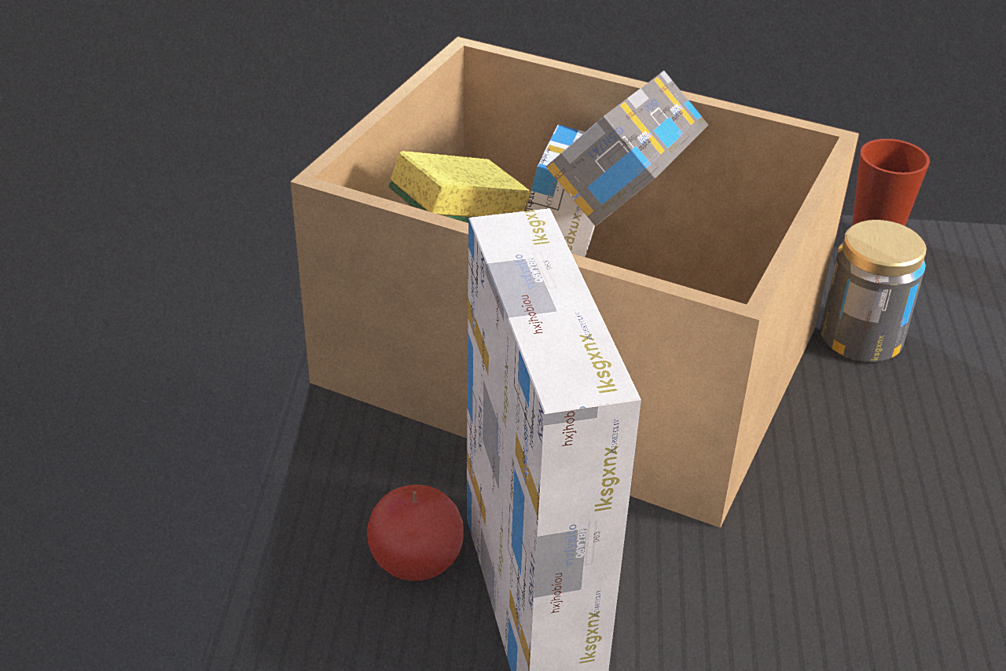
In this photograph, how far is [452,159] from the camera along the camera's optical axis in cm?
113.6

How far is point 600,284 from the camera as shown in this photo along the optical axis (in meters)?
0.980

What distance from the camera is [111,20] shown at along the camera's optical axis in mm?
3181

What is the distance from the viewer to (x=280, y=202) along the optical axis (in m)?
2.571

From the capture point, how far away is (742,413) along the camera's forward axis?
0.994 meters

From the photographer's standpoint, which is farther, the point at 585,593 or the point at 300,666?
the point at 300,666

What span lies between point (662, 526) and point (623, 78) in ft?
1.395

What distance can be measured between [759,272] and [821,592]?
1.170 feet

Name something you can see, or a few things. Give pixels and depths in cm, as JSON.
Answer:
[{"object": "cup", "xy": [887, 186], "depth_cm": 131.5}, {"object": "box", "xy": [627, 148], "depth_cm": 102.6}]

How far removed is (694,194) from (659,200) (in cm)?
3.9

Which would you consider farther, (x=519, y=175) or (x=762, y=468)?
(x=519, y=175)

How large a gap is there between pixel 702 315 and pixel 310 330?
38.1 cm

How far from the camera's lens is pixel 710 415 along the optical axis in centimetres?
100.6

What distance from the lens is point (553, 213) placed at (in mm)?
1139

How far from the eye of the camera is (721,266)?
50.21 inches

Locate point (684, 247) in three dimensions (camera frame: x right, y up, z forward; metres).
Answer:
(0.181, 0.088, 1.282)

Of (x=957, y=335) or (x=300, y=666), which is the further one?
(x=957, y=335)

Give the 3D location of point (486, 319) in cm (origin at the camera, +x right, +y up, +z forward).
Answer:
(-1.1, 1.1, 86.7)
